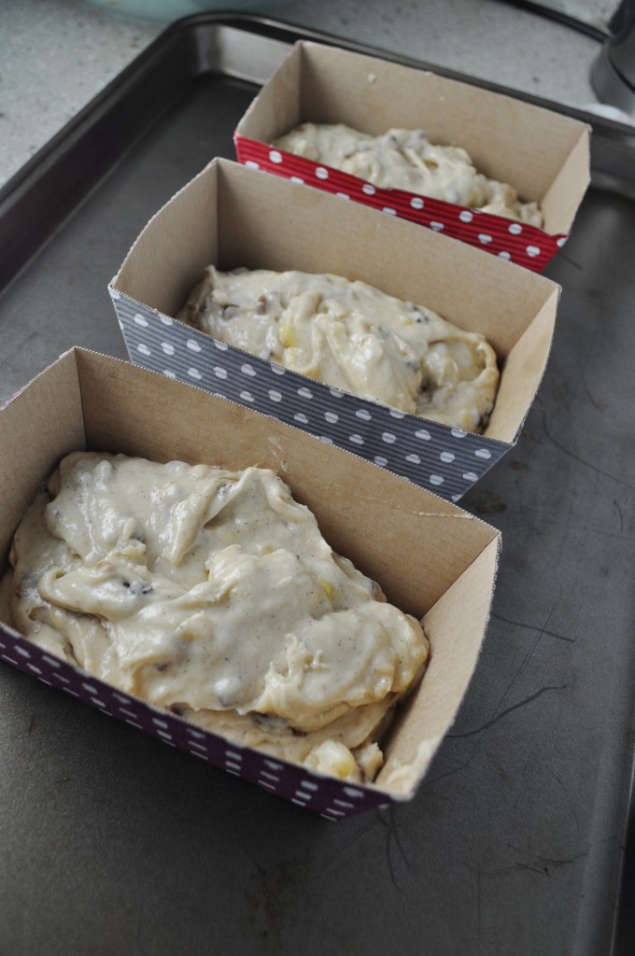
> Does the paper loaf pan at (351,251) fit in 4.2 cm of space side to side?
nope
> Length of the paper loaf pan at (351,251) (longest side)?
15.0 cm
